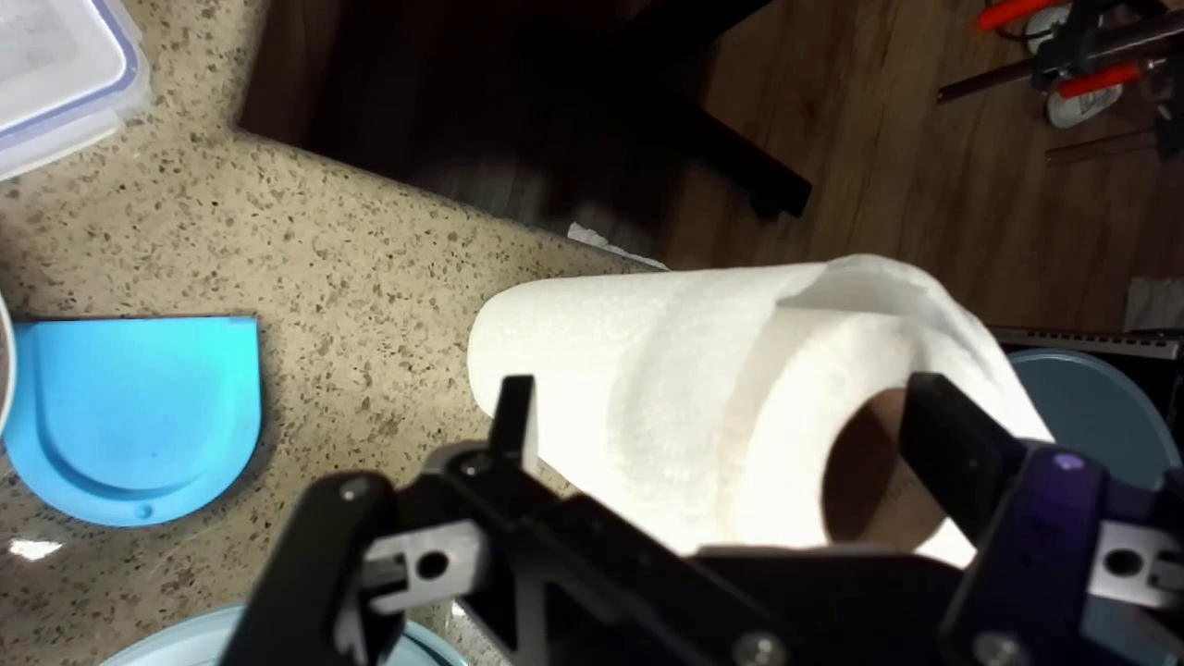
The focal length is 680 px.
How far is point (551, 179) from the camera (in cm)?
128.8
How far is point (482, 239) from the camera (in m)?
0.399
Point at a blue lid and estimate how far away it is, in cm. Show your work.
Position in the image: (137, 410)
Opposite edges: (129, 320), (135, 525)
Apparent size = sqrt((135 - 129)**2 + (525 - 320)**2) = 205 px
Real size ~ 10.1 cm
Depth = focal length * real size / apparent size = 680 * 10.1 / 205 = 33.5 cm
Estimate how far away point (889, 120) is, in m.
1.573
